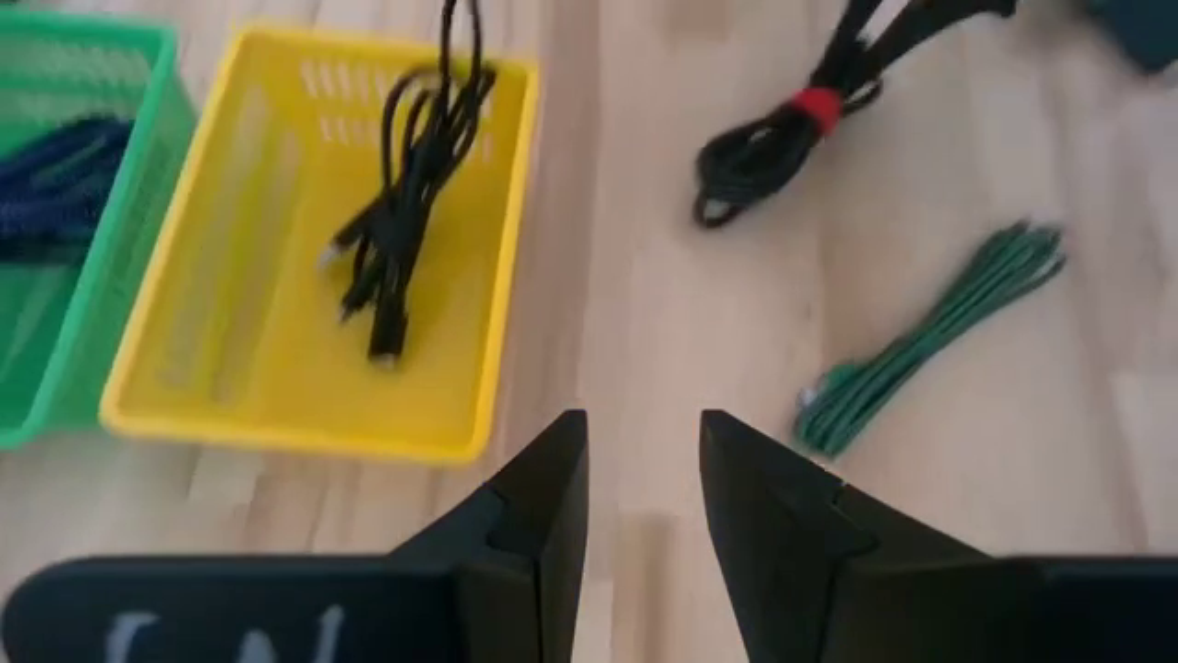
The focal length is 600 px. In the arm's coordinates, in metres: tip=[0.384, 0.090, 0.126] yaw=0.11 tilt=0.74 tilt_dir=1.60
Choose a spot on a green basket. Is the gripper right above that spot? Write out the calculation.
Green basket: at (87, 65)
Going straight down, the gripper lands at: (595, 516)
Error right in the image ≈ -0.199 m
Error up in the image ≈ 0.157 m
Image right, in the arm's axes = (cos(yaw), sin(yaw)) = (cos(0.11), sin(0.11)) = (0.994, 0.110)
Image up, in the arm's axes = (-sin(yaw), cos(yaw)) = (-0.110, 0.994)
Move = error right · image right + error up · image up = -0.199 · (0.994, 0.110) + 0.157 · (-0.110, 0.994) = (-0.215, 0.134) m
Goal = tip + move = (0.384, 0.090) + (-0.215, 0.134) = (0.169, 0.224) m
Length of the move = √((-0.215)² + 0.134²) = 0.253 m
Lined up (within 0.02 m)? 0.253 ≥ 0.02, so no
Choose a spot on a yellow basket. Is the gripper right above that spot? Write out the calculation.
Yellow basket: at (243, 371)
Going straight down, the gripper lands at: (595, 516)
Error right in the image ≈ -0.138 m
Error up in the image ≈ 0.050 m
Image right, in the arm's axes = (cos(yaw), sin(yaw)) = (cos(0.11), sin(0.11)) = (0.994, 0.110)
Image up, in the arm's axes = (-sin(yaw), cos(yaw)) = (-0.110, 0.994)
Move = error right · image right + error up · image up = -0.138 · (0.994, 0.110) + 0.050 · (-0.110, 0.994) = (-0.143, 0.035) m
Goal = tip + move = (0.384, 0.090) + (-0.143, 0.035) = (0.241, 0.125) m
Length of the move = √((-0.143)² + 0.035²) = 0.147 m
Lined up (within 0.02 m)? 0.147 ≥ 0.02, so no
